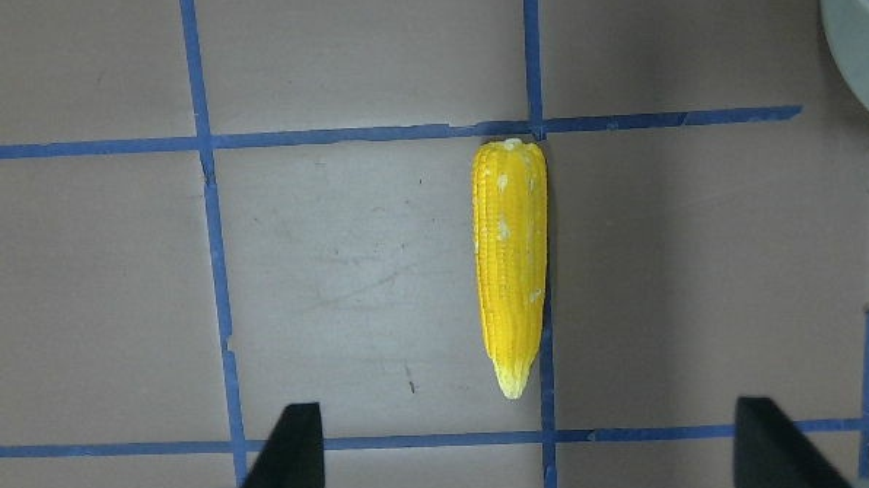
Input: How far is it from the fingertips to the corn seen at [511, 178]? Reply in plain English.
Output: Around 27.6 cm to the corn.
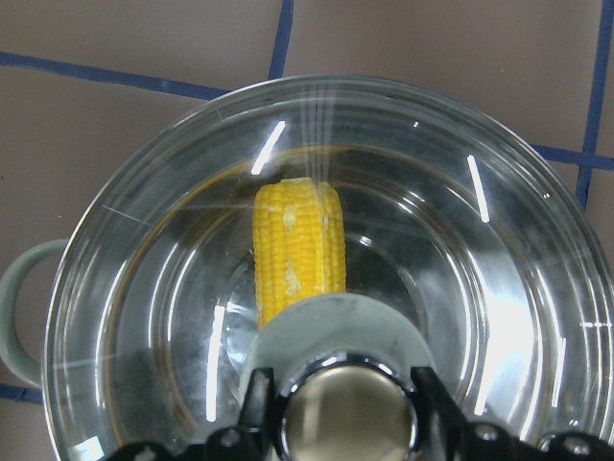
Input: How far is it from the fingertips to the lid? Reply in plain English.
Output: Around 12.0 cm to the lid.
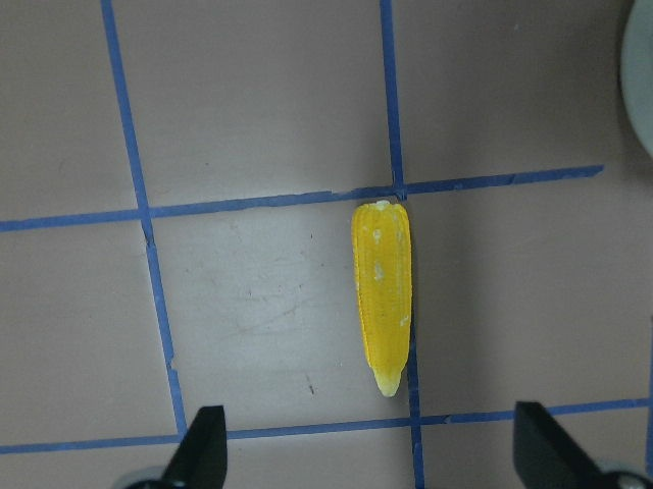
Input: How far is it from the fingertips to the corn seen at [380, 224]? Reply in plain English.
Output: Around 24.2 cm to the corn.
